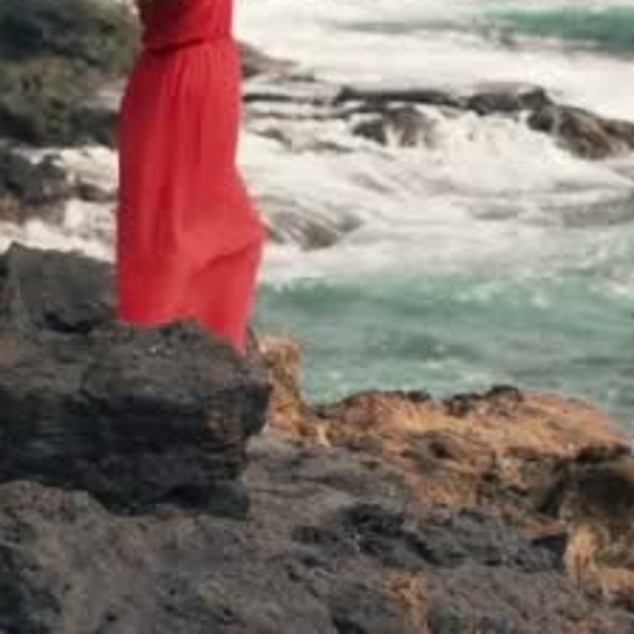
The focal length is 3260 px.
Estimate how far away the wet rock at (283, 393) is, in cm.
877.3
